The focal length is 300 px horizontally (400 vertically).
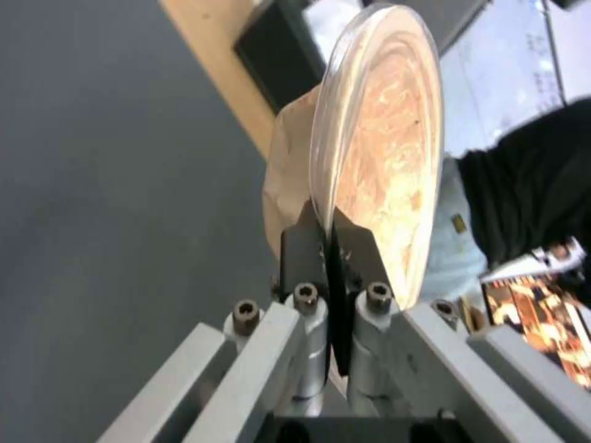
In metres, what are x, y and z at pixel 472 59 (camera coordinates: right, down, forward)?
(1.353, -0.936, 2.260)

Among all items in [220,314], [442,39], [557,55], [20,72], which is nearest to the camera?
[20,72]

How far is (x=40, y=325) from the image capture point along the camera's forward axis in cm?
17.6

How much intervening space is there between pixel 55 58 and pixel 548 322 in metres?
1.973

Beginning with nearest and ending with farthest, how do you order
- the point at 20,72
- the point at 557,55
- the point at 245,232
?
the point at 20,72 < the point at 245,232 < the point at 557,55

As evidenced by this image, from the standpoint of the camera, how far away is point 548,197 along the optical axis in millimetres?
892

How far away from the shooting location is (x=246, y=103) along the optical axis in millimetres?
423

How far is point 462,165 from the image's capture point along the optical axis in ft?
3.631

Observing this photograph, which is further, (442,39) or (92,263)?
(442,39)

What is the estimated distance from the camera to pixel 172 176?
28.4 centimetres

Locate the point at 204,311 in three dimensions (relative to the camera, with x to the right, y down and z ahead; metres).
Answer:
(-0.082, 0.059, 0.270)

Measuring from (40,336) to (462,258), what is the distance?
114.4cm

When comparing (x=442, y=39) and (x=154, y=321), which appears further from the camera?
(x=442, y=39)

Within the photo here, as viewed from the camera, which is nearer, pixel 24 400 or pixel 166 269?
pixel 24 400

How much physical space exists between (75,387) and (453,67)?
2.712 metres

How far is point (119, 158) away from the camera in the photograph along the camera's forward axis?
24.4cm

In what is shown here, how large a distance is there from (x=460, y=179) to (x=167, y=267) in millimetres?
1112

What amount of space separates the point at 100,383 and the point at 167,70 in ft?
0.769

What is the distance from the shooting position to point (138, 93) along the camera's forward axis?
0.277 metres

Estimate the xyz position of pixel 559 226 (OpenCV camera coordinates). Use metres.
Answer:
(0.794, 0.006, 0.889)

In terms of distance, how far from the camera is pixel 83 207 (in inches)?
8.33

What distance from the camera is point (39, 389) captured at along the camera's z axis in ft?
0.552

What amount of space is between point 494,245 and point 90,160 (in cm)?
114.0
